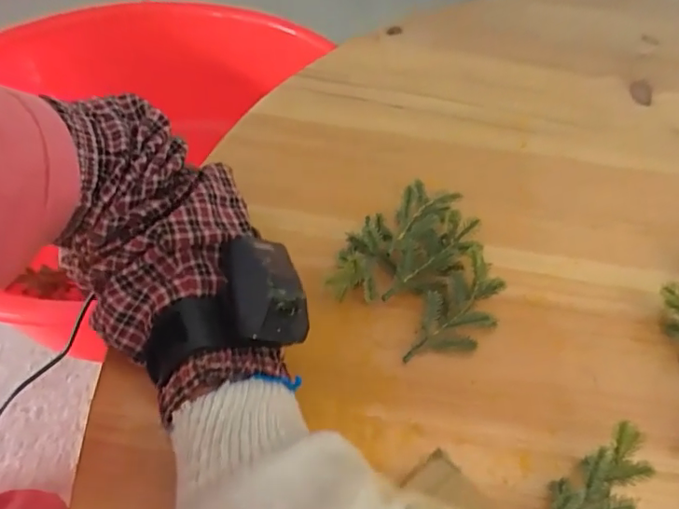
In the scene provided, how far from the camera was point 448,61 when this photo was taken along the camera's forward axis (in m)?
0.582

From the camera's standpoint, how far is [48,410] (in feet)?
3.631

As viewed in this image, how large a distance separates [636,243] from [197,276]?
33.2 centimetres

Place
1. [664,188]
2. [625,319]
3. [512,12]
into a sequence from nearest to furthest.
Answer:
[625,319] < [664,188] < [512,12]

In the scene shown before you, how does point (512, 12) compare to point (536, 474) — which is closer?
point (536, 474)

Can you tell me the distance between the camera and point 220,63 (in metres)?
0.904

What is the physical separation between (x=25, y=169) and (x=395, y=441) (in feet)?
0.775

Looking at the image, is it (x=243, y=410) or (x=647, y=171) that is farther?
(x=647, y=171)

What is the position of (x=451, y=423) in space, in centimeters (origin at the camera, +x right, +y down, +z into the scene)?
(6.3, 9.5, 29.7)

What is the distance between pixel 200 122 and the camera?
1.002m

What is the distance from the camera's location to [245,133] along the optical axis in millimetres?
480

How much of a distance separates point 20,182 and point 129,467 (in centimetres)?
15.5

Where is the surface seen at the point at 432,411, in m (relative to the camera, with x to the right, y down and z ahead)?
(0.052, 0.089, 0.300)

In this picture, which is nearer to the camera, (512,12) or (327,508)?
(327,508)

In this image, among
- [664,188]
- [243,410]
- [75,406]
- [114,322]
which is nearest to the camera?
[243,410]

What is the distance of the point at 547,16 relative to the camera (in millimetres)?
666

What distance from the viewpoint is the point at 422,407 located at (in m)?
0.302

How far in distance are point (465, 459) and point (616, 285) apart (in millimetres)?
182

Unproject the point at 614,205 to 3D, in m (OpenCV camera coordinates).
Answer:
(0.226, -0.040, 0.444)

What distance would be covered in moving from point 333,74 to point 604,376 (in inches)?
14.50

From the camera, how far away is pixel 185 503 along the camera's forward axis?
21.1cm

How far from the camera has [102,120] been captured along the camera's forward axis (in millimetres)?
318

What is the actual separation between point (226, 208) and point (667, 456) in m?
0.283
